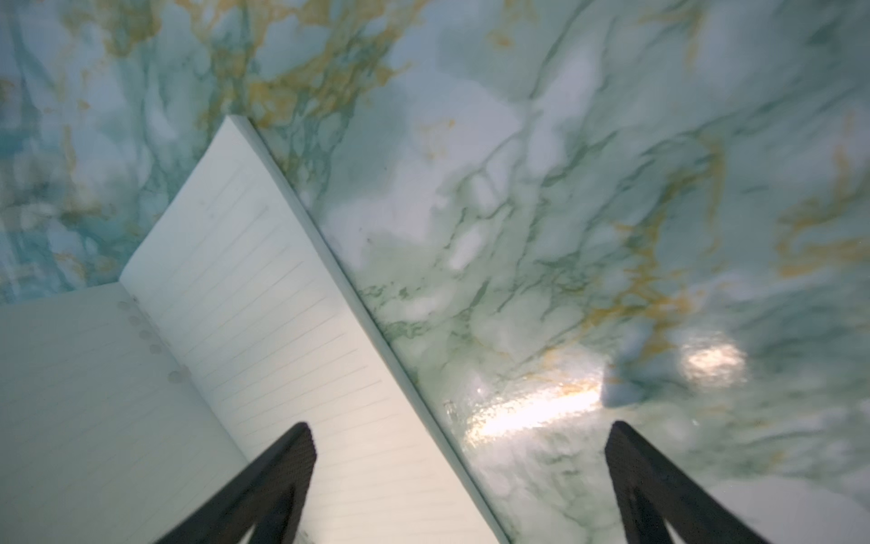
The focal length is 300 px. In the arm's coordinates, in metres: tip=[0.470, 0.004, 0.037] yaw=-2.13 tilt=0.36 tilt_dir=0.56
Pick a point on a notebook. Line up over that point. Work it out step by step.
Notebook: pixel (161, 371)
Going straight down, the gripper lands at: (470, 386)
Gap right in the picture ≈ -0.180 m
Gap up in the picture ≈ -0.029 m (as if seen from straight overhead; perspective puts the point's pixel above the landing spot)
Picture right, in the arm's axes = (cos(yaw), sin(yaw)) = (cos(-2.13), sin(-2.13)) = (-0.531, -0.848)
Picture up, in the arm's axes = (-sin(yaw), cos(yaw)) = (0.848, -0.531)
Move = gap right × picture right + gap up × picture up = -0.180 × (-0.531, -0.848) + (-0.029) × (0.848, -0.531) = (0.071, 0.168) m
Target = tip + move = (0.470, 0.004) + (0.071, 0.168) = (0.541, 0.172) m
Distance to move = √(0.071² + 0.168²) = 0.182 m
Lined up already (within 0.02 m)? 0.182 ≥ 0.02, so no
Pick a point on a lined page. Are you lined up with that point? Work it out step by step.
Lined page: pixel (234, 276)
Going straight down, the gripper lands at: (470, 386)
Gap right in the picture ≈ -0.114 m
Gap up in the picture ≈ 0.030 m
Picture right, in the arm's axes = (cos(yaw), sin(yaw)) = (cos(-2.13), sin(-2.13)) = (-0.531, -0.848)
Picture up, in the arm's axes = (-sin(yaw), cos(yaw)) = (0.848, -0.531)
Move = gap right × picture right + gap up × picture up = -0.114 × (-0.531, -0.848) + 0.030 × (0.848, -0.531) = (0.086, 0.081) m
Target = tip + move = (0.470, 0.004) + (0.086, 0.081) = (0.556, 0.085) m
Distance to move = √(0.086² + 0.081²) = 0.118 m
Lined up (within 0.02 m)? 0.118 ≥ 0.02, so no
